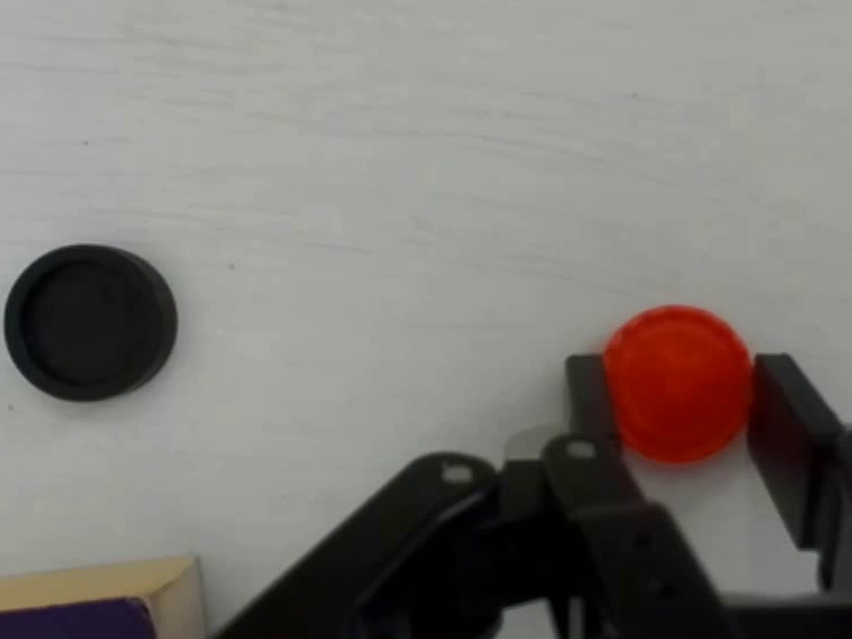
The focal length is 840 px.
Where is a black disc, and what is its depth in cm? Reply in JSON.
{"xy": [93, 310], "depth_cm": 17.0}
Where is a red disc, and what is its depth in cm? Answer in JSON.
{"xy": [678, 362], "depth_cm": 16.9}
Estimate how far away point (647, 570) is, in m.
0.092
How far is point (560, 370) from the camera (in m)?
0.175
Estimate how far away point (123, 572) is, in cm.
16.3
